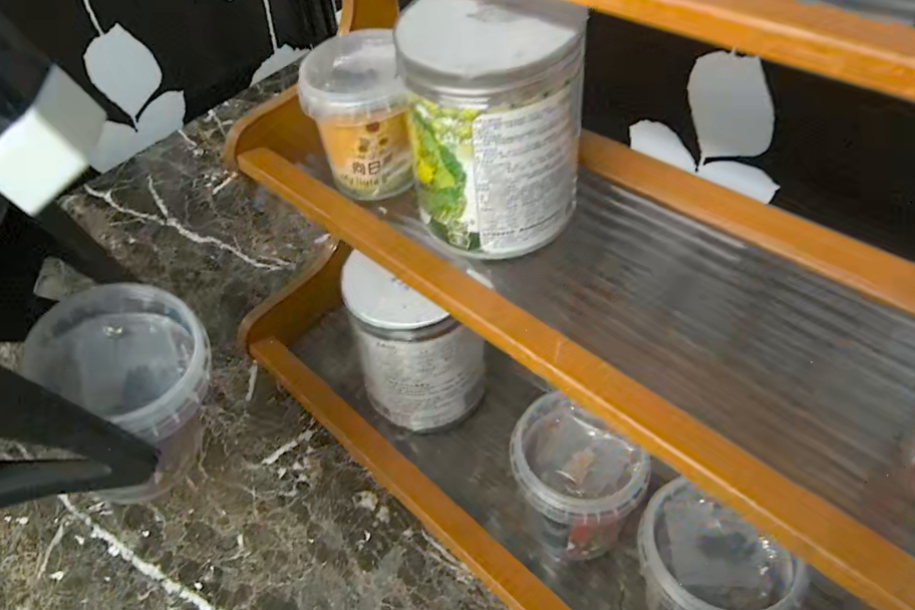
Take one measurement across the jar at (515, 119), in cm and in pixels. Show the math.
Physical span ≈ 7.6 cm
Opposite edges: (412, 113), (580, 123)
Apparent span = sqrt((580 - 412)^2 + (123 - 113)^2) = 168 px
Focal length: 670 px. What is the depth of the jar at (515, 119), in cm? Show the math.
Distance = focal length * physical span / apparent span = 670 * 7.6 / 168 = 30.3 cm
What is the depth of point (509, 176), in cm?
30.4
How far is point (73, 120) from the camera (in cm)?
19.3
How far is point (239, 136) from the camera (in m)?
0.419
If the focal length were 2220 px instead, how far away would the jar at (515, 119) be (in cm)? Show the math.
Distance = focal length * physical span / apparent span = 2220 * 7.6 / 168 = 100.4 cm
